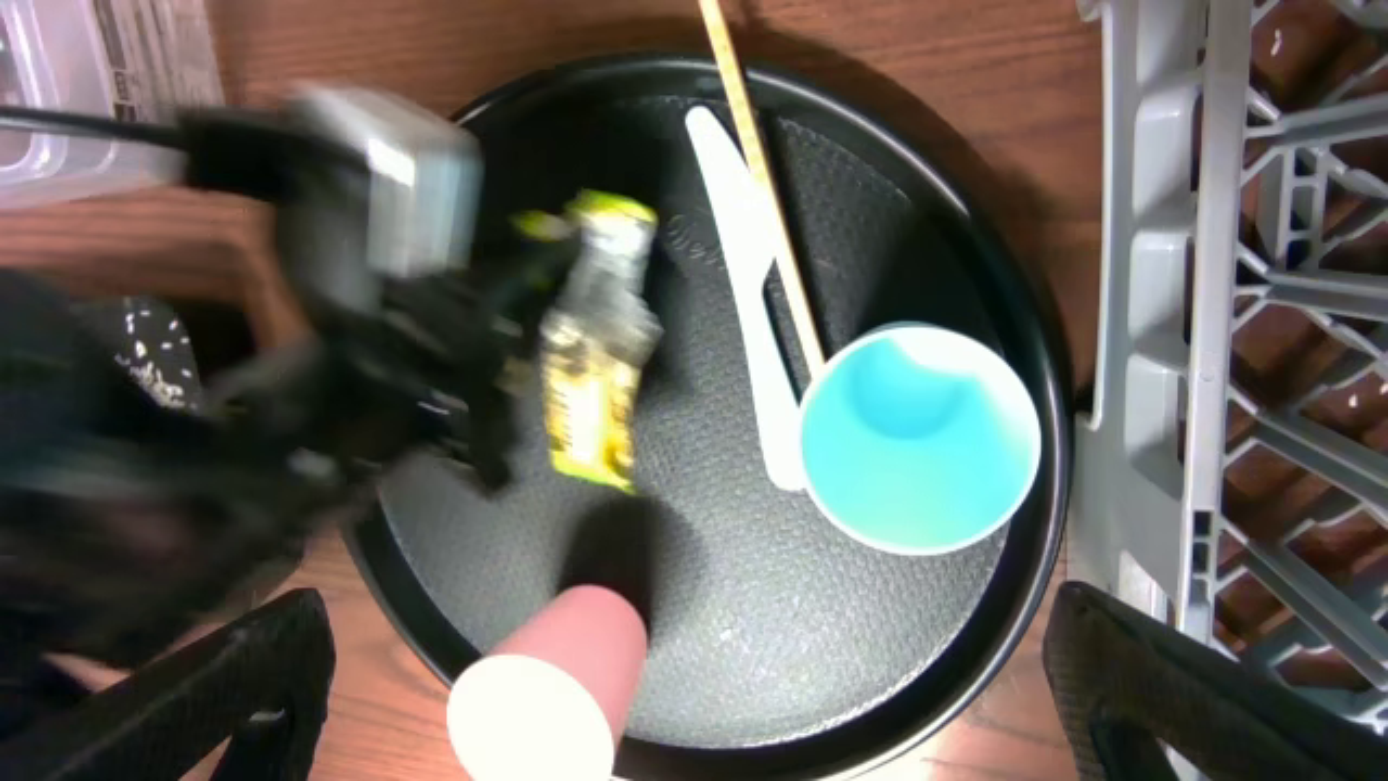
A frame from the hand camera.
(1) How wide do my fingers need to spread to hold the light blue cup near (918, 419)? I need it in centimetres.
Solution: Around 7.6 centimetres across.
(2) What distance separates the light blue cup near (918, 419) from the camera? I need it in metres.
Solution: 0.295 metres or so.
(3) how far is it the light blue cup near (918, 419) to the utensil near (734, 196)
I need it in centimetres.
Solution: 12.2 centimetres or so.
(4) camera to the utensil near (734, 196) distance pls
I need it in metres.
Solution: Looks like 0.299 metres.
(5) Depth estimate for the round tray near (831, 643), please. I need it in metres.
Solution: Roughly 0.342 metres.
